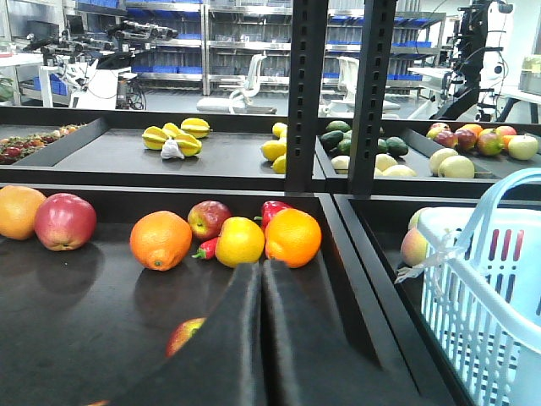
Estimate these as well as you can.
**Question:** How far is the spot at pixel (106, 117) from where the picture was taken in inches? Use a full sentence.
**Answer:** The distance from the camera to the spot at pixel (106, 117) is 61.9 inches.

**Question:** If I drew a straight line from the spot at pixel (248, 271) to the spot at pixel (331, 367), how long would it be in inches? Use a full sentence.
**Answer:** In the real scene, the spot at pixel (248, 271) and the spot at pixel (331, 367) are separated by 1.7 inches, point to point.

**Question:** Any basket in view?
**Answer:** yes

